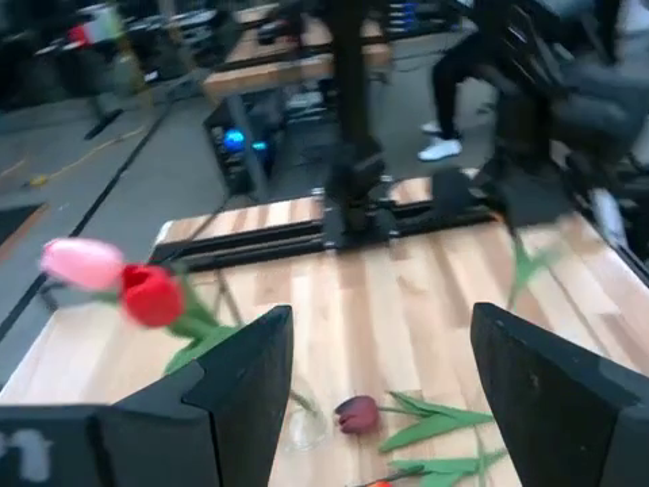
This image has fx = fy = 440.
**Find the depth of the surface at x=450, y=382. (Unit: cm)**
50.1 cm

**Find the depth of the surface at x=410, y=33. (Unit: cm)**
187.8 cm

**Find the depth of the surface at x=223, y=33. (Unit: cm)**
381.2 cm

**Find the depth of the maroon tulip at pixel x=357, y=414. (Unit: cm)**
46.0 cm

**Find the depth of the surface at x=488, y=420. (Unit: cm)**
45.1 cm

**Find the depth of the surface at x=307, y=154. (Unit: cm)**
271.1 cm

